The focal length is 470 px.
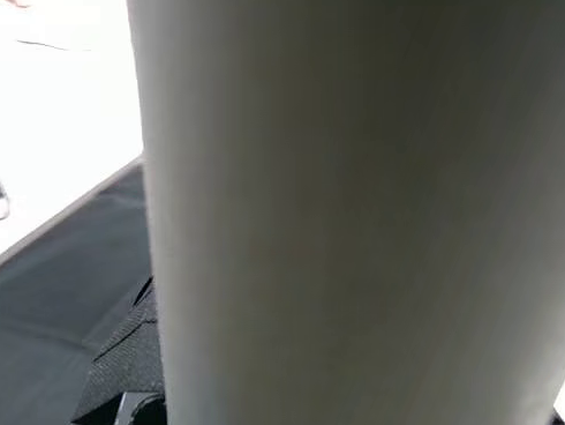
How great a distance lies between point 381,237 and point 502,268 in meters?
0.013

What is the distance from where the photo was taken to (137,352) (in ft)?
0.221

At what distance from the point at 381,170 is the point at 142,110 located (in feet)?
0.086

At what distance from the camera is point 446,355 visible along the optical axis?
0.166 feet

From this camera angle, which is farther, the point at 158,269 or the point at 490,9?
the point at 158,269

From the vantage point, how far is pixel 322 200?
4.3 centimetres

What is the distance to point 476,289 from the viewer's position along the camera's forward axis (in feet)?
0.156

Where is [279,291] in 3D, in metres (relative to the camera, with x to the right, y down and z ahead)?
(0.000, 0.008, 0.048)

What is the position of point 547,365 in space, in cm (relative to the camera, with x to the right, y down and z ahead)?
(3.1, 1.8, 5.7)

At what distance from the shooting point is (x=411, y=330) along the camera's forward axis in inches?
1.92

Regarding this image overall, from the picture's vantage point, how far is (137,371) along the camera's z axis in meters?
0.065

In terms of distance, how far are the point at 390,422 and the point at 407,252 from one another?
2.2 centimetres

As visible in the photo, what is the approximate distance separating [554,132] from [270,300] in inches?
1.19

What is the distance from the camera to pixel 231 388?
0.055 metres

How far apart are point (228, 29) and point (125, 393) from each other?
0.050 m

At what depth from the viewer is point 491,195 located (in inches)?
1.70

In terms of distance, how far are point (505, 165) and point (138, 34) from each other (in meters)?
0.036

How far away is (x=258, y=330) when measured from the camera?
50 millimetres

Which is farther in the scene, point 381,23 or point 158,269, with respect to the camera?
point 158,269

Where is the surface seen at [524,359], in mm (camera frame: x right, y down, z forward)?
(27, 16, 54)
